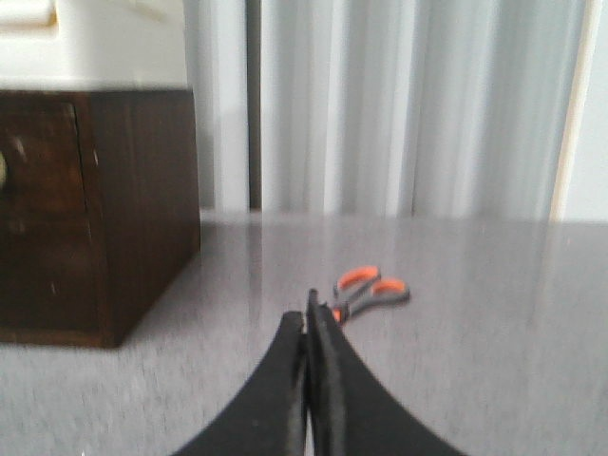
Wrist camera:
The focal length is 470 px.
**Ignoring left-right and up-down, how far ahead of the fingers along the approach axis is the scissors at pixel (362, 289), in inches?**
Measured along the approach axis, the fingertips are short of the scissors at pixel (362, 289) by 14.0 inches.

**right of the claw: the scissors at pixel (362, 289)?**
Yes.

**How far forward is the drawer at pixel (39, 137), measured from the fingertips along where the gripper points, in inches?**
Ignoring sideways offset, the drawer at pixel (39, 137) is ahead of the fingertips along the tool axis by 9.8 inches.

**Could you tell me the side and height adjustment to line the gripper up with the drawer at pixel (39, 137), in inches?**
The alignment correction needed for the drawer at pixel (39, 137) in the tool frame is 7.8 inches to the left and 0.1 inches up.

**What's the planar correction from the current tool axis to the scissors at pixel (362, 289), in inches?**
The alignment correction needed for the scissors at pixel (362, 289) in the end effector's frame is 2.4 inches to the right and 7.3 inches down.

